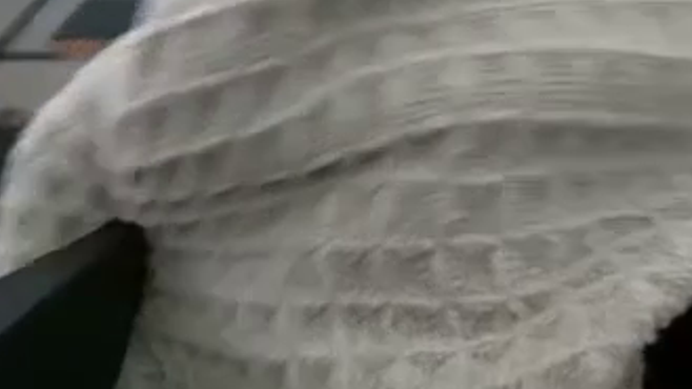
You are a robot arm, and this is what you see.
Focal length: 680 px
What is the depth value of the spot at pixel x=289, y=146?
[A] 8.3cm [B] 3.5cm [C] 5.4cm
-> A
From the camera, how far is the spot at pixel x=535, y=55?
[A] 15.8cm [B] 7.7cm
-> B
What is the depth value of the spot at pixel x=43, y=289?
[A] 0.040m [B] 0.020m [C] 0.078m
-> C
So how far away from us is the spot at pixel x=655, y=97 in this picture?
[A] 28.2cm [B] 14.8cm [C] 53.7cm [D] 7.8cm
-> D
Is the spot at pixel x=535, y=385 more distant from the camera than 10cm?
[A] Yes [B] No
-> B
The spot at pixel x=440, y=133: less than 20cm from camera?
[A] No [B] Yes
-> B
